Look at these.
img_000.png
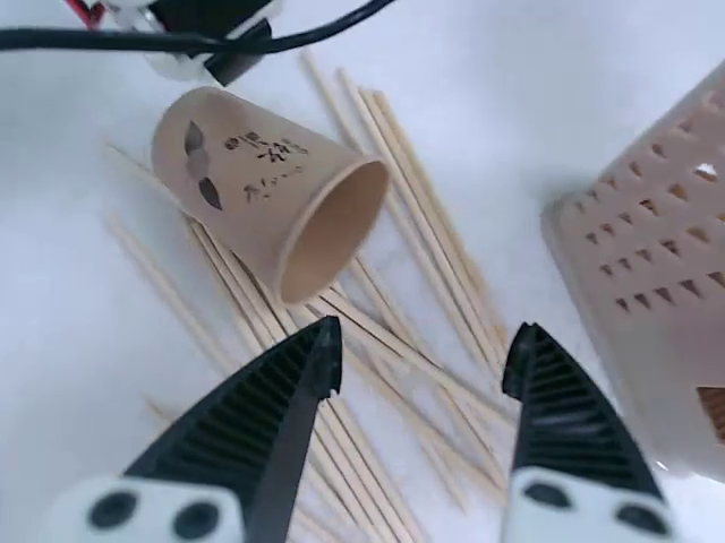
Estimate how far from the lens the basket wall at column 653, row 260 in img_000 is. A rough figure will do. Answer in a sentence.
The distance from the camera to the basket wall at column 653, row 260 in img_000 is 0.18 meters.

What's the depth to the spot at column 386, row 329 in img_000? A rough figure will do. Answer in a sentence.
The depth at the spot at column 386, row 329 in img_000 is 0.25 meters.

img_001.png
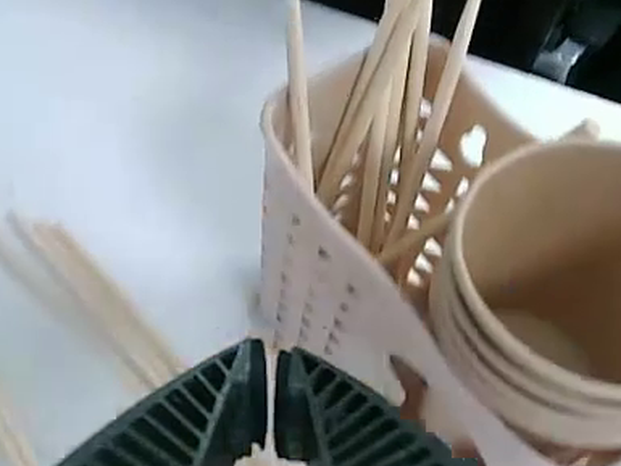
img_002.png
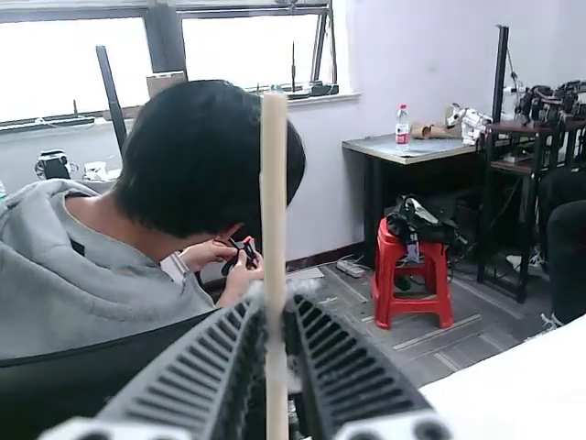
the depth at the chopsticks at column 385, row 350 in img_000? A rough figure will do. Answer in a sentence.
The camera is separated from the chopsticks at column 385, row 350 in img_000 by 0.25 meters.

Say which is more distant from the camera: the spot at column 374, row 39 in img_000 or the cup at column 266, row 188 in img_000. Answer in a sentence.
Seen from the camera, of the spot at column 374, row 39 in img_000 and the cup at column 266, row 188 in img_000 the further one is the spot at column 374, row 39 in img_000.

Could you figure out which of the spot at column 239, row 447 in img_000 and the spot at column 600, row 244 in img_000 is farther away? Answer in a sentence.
Of the spot at column 239, row 447 in img_000 and the spot at column 600, row 244 in img_000, the more distant from the viewpoint is the spot at column 600, row 244 in img_000.

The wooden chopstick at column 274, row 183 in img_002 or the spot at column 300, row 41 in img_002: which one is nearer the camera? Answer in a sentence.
Between the wooden chopstick at column 274, row 183 in img_002 and the spot at column 300, row 41 in img_002, the lens is nearest to the wooden chopstick at column 274, row 183 in img_002.

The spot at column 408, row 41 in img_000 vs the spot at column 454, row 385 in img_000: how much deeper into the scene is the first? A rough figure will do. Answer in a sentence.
Depth-wise, the spot at column 408, row 41 in img_000 exceeds the spot at column 454, row 385 in img_000 by 0.04 meters.

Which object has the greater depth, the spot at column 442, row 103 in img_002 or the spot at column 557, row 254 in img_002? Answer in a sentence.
When the spot at column 442, row 103 in img_002 and the spot at column 557, row 254 in img_002 are compared by camera distance, the farther is the spot at column 442, row 103 in img_002.

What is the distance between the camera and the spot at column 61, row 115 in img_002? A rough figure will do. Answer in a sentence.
The distance between the camera and the spot at column 61, row 115 in img_002 comes out to 1.94 meters.

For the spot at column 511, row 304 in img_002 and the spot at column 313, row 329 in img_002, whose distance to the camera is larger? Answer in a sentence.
Between the spot at column 511, row 304 in img_002 and the spot at column 313, row 329 in img_002, the object deeper in the scene is the spot at column 511, row 304 in img_002.

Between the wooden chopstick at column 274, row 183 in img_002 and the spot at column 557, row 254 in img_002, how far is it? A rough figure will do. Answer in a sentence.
In the real scene, the spot at column 557, row 254 in img_002 and the wooden chopstick at column 274, row 183 in img_002 are separated by 1.65 meters, point to point.

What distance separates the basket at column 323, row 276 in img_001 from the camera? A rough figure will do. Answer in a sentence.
Relative to the camera, the basket at column 323, row 276 in img_001 sits at a depth of 0.23 meters.

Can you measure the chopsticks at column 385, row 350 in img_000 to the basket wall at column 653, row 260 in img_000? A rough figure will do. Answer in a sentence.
The vector from the chopsticks at column 385, row 350 in img_000 to the basket wall at column 653, row 260 in img_000 has a length of 0.12 meters.

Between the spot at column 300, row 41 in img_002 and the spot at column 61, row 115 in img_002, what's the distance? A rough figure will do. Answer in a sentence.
The spot at column 61, row 115 in img_002 lies at a distance from the spot at column 300, row 41 in img_002 of about 1.27 meters.

